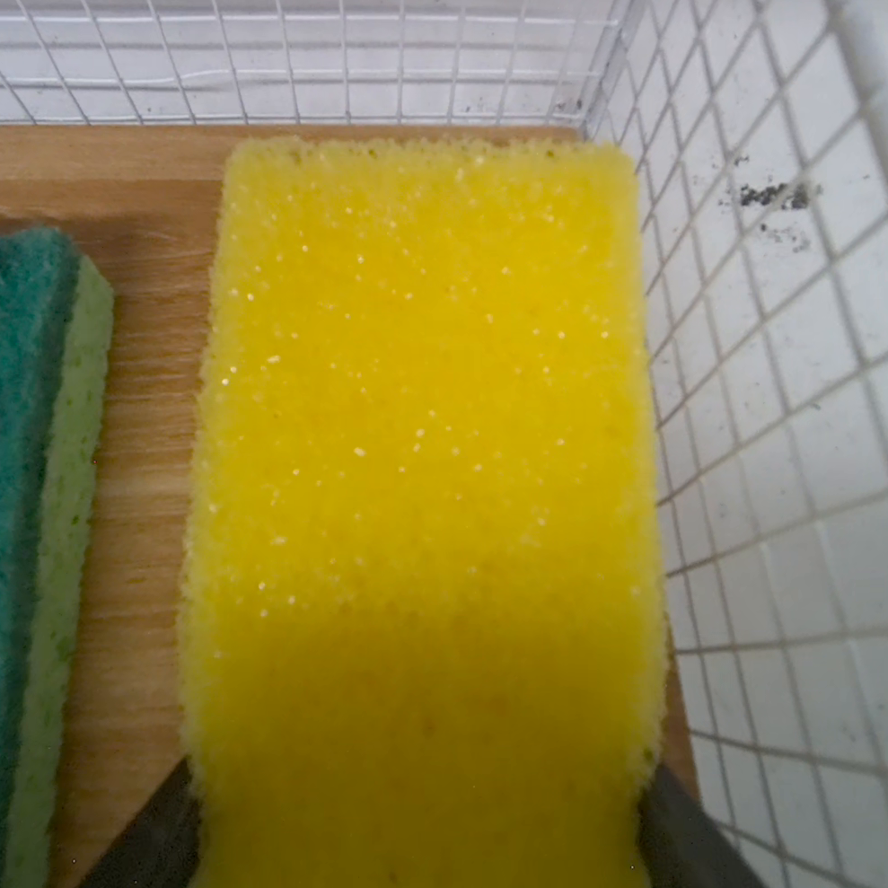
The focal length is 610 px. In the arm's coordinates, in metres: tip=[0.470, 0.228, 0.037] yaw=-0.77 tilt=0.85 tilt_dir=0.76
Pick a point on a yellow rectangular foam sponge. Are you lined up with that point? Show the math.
Yellow rectangular foam sponge: pixel (421, 618)
Where the gripper would land if lowered straight down: (415, 759)
Offset right in the image ≈ 0.000 m
Offset up in the image ≈ 0.018 m
Image right, in the arm's axes = (cos(yaw), sin(yaw)) = (cos(-0.77), sin(-0.77)) = (0.718, -0.696)
Image up, in the arm's axes = (-sin(yaw), cos(yaw)) = (0.696, 0.718)
Move = offset right × image right + offset up × image up = 0.000 × (0.718, -0.696) + 0.018 × (0.696, 0.718) = (0.013, 0.013) m
New position = tip + move = (0.470, 0.228) + (0.013, 0.013) = (0.483, 0.241) m
Length of the move = √(0.013² + 0.013²) = 0.018 m
Lined up (within 0.02 m)? 0.018 < 0.02, so yes
